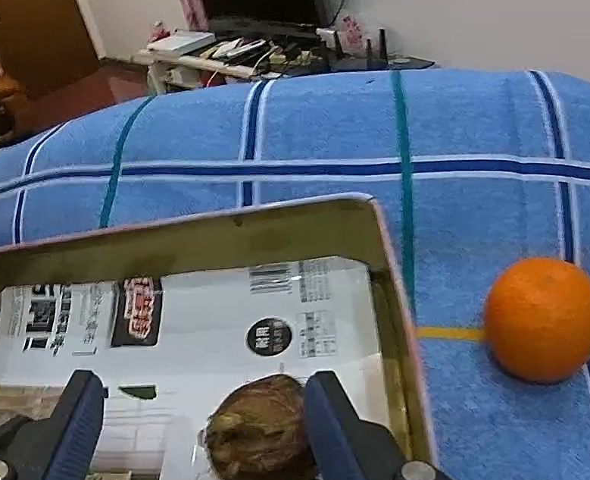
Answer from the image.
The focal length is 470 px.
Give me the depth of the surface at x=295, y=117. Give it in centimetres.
Roughly 23.6 cm.
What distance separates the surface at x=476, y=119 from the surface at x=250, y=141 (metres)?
Roughly 0.116 m.
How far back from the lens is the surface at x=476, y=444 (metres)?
Roughly 0.141 m.
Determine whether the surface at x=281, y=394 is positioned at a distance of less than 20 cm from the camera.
Yes.
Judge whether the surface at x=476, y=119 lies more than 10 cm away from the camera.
Yes.
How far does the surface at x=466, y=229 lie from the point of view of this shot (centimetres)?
Roughly 20.3 cm.
